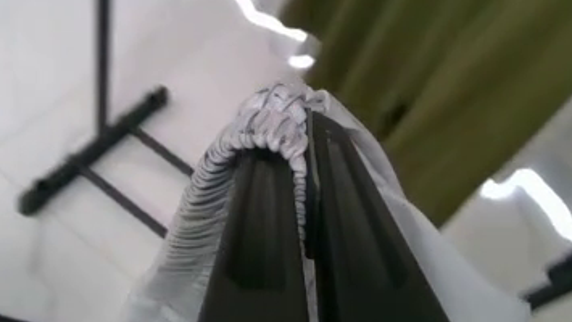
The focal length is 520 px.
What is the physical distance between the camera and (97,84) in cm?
89.1

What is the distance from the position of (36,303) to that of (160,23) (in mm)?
736

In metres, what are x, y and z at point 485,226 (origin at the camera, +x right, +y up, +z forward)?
(0.453, -0.148, 1.226)

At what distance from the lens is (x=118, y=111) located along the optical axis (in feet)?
3.648

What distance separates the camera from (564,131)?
1177 mm

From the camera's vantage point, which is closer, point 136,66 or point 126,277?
point 126,277

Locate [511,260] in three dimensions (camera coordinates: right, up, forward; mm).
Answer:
(496, -218, 1192)

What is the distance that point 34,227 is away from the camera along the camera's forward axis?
36.42 inches

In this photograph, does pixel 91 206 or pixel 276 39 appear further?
pixel 276 39

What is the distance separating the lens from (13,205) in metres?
0.934

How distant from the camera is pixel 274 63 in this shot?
4.319 ft

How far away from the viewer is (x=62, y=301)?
875mm

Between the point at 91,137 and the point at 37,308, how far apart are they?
1.165 ft

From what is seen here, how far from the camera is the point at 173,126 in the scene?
1128 mm

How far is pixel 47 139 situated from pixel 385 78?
0.728m

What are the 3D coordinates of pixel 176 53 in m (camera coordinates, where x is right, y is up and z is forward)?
(-0.267, 0.261, 1.246)

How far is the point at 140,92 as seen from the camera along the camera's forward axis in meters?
1.155

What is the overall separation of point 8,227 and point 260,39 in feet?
2.480

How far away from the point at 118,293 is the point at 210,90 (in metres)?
0.512

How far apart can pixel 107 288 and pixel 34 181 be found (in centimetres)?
24.4
